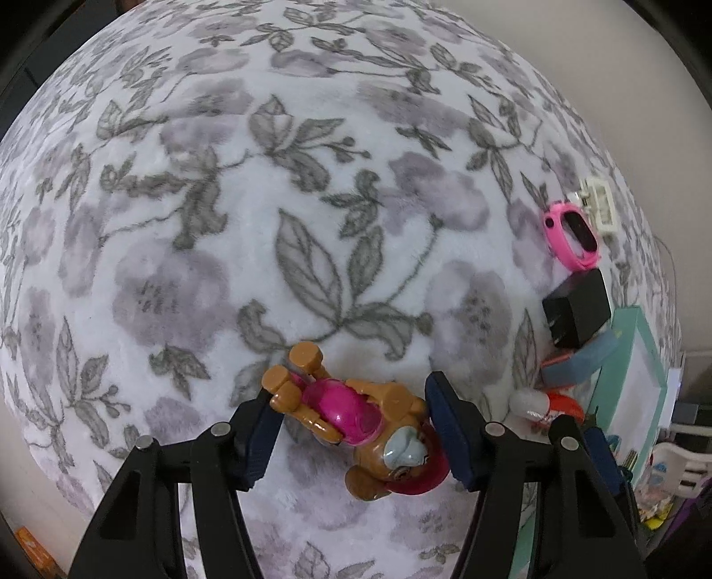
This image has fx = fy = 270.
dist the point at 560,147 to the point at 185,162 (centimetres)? 31.7 cm
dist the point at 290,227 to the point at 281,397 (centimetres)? 8.0 cm
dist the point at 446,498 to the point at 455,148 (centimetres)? 22.5 cm
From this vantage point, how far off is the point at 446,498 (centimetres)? 13.2 cm
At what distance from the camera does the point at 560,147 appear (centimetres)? 18.0 cm
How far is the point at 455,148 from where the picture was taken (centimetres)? 15.1 cm
